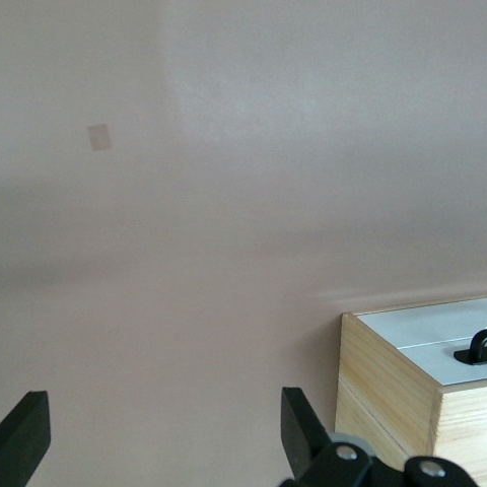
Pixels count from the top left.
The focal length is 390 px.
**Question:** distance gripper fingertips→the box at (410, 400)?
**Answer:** Approx. 42.8 cm.

